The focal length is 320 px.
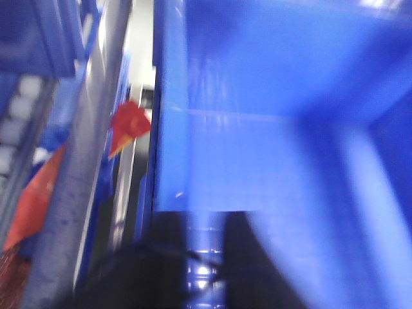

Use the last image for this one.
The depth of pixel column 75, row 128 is 37.9 centimeters.
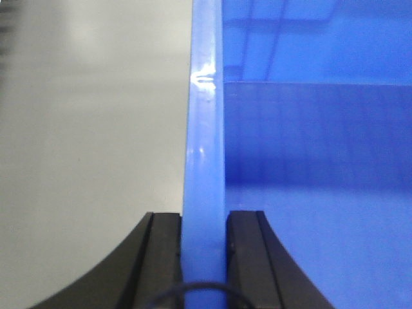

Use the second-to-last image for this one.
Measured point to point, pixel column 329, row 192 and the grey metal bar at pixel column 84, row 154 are 29.7 centimeters apart.
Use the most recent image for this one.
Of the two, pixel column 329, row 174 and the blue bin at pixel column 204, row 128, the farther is pixel column 329, row 174.
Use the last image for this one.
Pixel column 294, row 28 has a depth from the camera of 28.1 centimeters.
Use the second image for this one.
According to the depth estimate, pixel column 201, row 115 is 10.8 centimeters from the camera.
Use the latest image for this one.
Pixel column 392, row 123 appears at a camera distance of 31.3 centimeters.
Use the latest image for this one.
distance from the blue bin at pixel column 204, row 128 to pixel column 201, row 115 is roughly 0.5 centimeters
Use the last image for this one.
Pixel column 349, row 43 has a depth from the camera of 31.1 centimeters.
